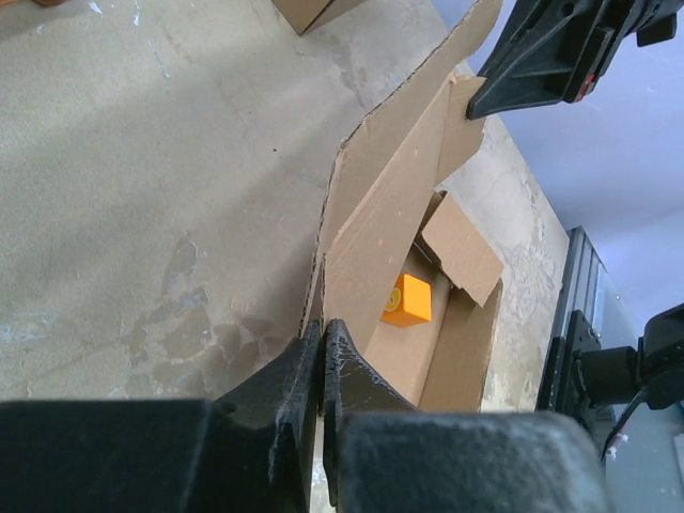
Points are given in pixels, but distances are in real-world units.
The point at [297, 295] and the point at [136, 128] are 13.2 centimetres apart.
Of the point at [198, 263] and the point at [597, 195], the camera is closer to the point at [198, 263].
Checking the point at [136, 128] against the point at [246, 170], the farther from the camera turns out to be the point at [246, 170].
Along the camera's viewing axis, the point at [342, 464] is 3.0 centimetres out.
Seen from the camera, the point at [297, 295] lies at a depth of 26.6 centimetres.
